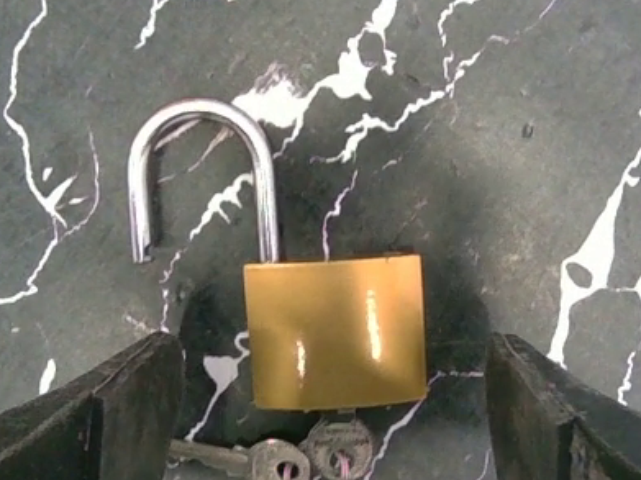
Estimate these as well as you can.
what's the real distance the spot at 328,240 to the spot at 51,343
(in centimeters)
About 6.6 cm.

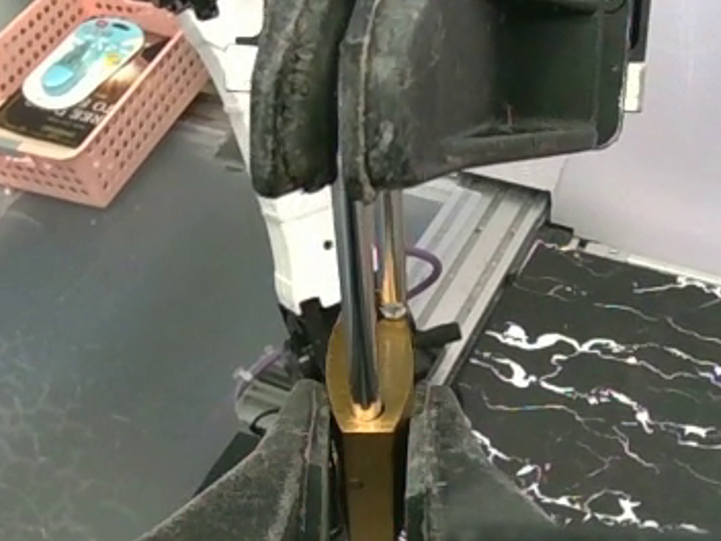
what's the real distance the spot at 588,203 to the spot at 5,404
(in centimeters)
About 53.8 cm.

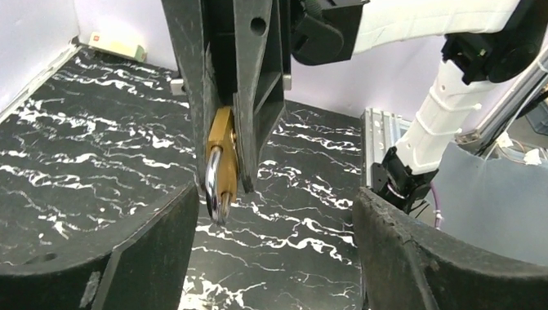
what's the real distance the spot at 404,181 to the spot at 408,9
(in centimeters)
About 34.1 cm.

